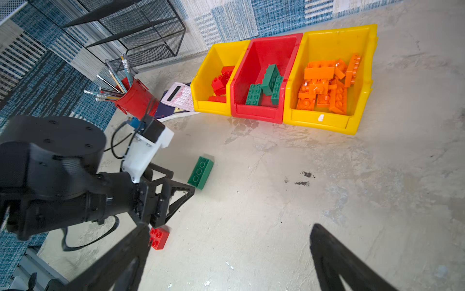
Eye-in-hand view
Suppose a fan blew on the yellow bin at pixel [323, 44] from the side that faces away from the centre of the picture. Which way would it get pushed, right or left?
left
To push the yellow bin at pixel [323, 44] off the nearer of the photo's left and right edges, which side of it do I poke, right or left?
left
Tallying items from right to left across the image, does the calculator get tallied before the green brick at pixel [268, 81]?
no
Does moving the green brick at pixel [268, 81] rightward, as the camera sees it, eat into the gap between it and the calculator?
no
